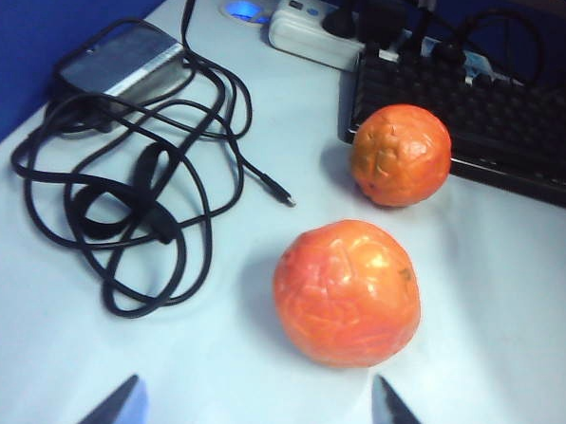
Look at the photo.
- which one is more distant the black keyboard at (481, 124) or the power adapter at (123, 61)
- the black keyboard
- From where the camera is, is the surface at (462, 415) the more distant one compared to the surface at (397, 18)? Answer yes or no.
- no
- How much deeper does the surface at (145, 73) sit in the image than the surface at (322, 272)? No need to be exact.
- 14 cm
